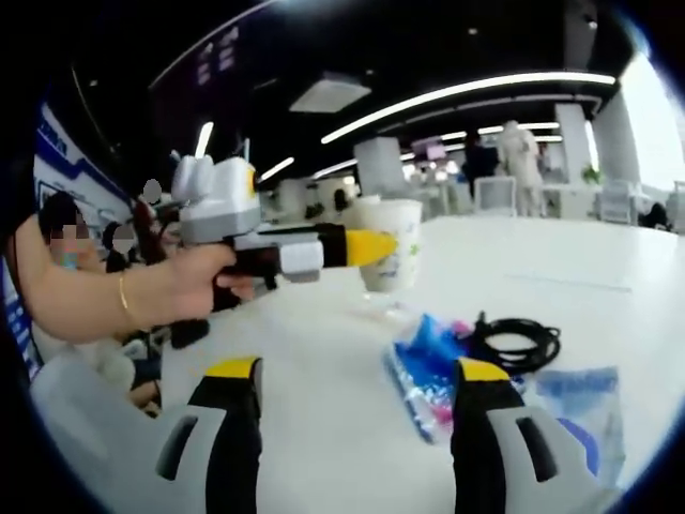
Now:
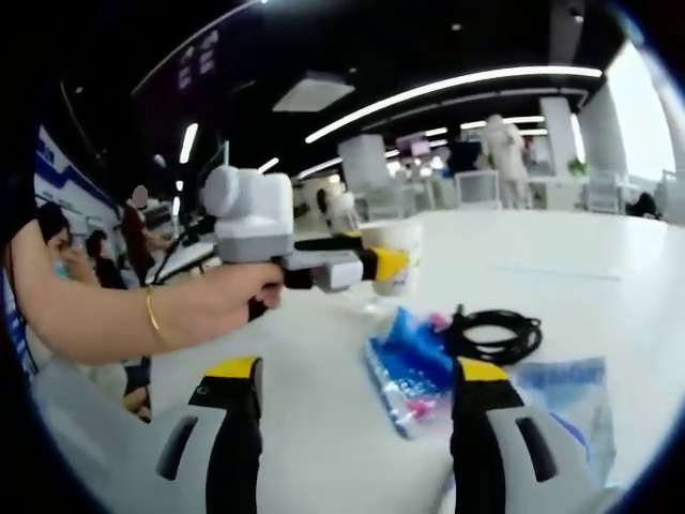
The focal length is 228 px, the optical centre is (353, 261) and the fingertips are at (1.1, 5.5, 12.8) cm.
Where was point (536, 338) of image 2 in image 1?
[555, 348]
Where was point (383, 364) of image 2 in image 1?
[407, 370]
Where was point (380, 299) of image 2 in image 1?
[401, 304]
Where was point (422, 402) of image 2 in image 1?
[445, 407]
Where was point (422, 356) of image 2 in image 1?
[445, 362]
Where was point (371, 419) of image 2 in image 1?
[396, 424]
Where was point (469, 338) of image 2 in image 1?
[491, 346]
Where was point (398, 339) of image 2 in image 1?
[422, 345]
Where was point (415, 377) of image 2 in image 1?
[439, 383]
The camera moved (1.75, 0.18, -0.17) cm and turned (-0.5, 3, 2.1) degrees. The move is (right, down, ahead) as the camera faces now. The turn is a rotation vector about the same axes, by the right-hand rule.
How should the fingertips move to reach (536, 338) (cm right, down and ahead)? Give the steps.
Same point in image 1: (555, 348)
Lens distortion: too large to triangulate
Estimated depth ≈ 16.5 cm
Right of the camera ≈ 18.5 cm
Down from the camera ≈ 7.8 cm
Offset = (right, down, depth) − fingertips = (18.5, 7.8, 16.5) − (1.1, 5.5, 12.8) = (17.4, 2.3, 3.7) cm
Between the fingers? no
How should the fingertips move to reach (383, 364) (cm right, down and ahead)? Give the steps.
Same point in image 1: (407, 370)
Lens distortion: too large to triangulate
Estimated depth ≈ 22.0 cm
Right of the camera ≈ 3.2 cm
Down from the camera ≈ 10.8 cm
Offset = (right, down, depth) − fingertips = (3.2, 10.8, 22.0) − (1.1, 5.5, 12.8) = (2.1, 5.3, 9.2) cm
Between the fingers? no
